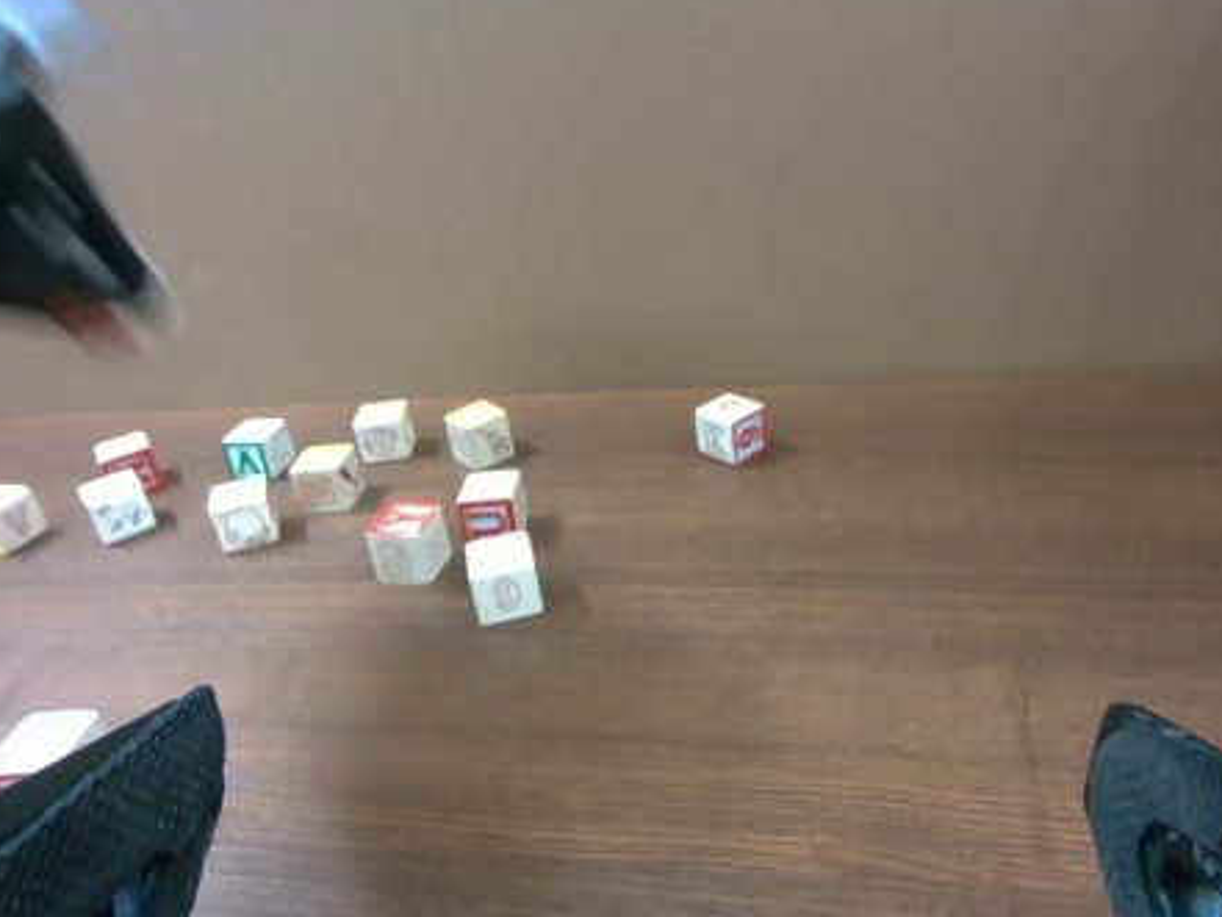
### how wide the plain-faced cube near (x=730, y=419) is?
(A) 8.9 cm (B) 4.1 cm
B

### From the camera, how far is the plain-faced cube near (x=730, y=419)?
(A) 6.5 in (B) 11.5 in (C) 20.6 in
C

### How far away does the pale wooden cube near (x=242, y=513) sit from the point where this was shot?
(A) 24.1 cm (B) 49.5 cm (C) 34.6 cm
B

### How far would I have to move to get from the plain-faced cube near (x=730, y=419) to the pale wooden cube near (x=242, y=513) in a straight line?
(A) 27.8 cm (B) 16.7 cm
A

